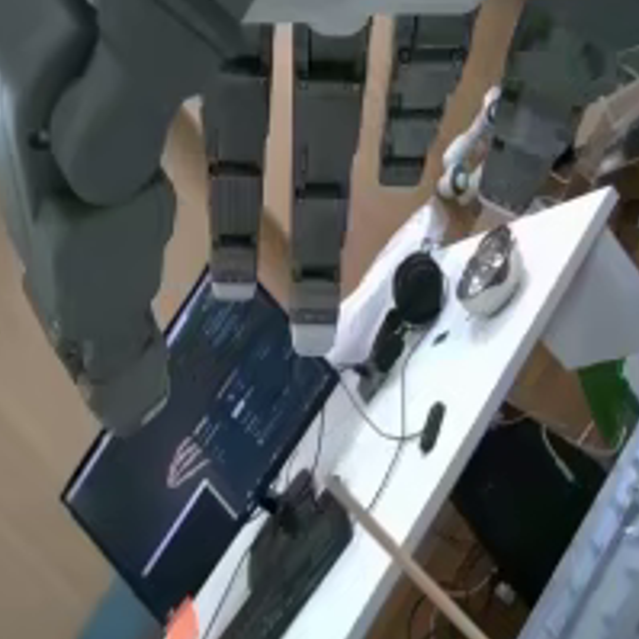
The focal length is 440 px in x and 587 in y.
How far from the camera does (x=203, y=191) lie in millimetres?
2559

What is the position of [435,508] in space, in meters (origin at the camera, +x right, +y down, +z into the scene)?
(0.152, 0.188, 0.575)

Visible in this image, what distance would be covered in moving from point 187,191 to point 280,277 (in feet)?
2.154

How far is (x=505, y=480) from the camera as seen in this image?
841 mm

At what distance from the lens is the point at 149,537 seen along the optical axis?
2.940 feet

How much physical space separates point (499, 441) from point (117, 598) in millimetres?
2067

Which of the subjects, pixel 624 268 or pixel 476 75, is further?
pixel 476 75

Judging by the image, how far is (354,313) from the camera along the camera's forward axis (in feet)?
3.264

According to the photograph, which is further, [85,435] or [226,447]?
[85,435]

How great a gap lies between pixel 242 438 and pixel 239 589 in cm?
26.2

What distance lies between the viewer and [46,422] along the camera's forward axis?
2.398 meters

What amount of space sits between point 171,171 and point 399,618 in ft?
6.827

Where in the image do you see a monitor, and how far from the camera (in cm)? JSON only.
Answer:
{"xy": [207, 431], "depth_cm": 89.8}

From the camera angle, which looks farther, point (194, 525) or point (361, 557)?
point (194, 525)

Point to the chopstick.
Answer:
(428, 586)

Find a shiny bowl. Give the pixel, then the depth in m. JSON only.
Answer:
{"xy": [489, 271], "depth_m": 0.702}

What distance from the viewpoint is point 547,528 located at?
0.715 metres

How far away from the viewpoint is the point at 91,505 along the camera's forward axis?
89.9 centimetres

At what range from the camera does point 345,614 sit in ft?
1.893

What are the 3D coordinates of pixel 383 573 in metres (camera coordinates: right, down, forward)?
(0.082, 0.246, 0.560)
